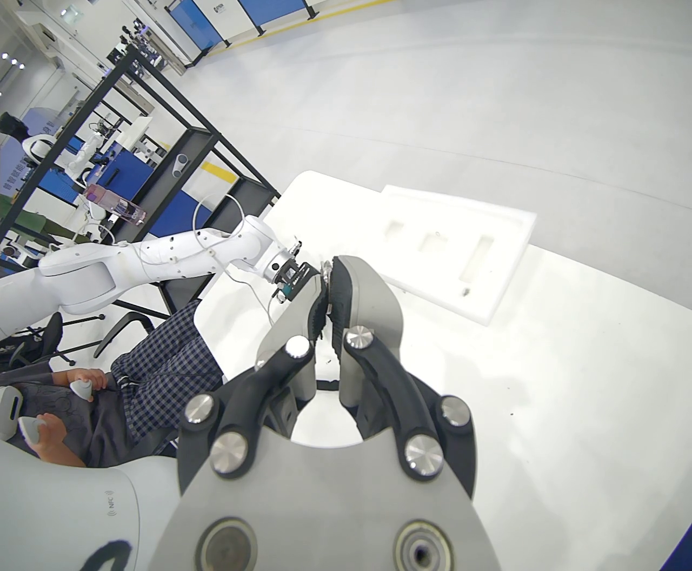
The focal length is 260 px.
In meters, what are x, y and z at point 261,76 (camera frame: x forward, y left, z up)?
(3.321, 1.005, 2.621)

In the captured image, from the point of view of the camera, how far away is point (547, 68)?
1278mm

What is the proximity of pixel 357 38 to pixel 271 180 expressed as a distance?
180.9 centimetres

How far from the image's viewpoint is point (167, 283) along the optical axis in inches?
54.97

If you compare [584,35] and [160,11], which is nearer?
[584,35]

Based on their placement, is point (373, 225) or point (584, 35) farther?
point (584, 35)

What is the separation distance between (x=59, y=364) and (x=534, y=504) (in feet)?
12.172

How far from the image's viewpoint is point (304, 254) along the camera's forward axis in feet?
2.244

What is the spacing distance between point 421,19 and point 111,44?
18.922ft

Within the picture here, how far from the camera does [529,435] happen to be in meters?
0.342

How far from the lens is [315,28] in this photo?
315.5cm

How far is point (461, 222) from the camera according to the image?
0.482 m

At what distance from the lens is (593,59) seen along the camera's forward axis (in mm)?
1160

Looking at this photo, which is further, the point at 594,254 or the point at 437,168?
the point at 437,168

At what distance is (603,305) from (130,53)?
1.357 meters

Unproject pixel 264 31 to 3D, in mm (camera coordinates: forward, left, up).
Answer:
(4166, 1249, 4132)

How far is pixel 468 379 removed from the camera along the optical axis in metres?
0.406

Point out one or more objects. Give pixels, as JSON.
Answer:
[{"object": "key", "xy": [325, 267]}]
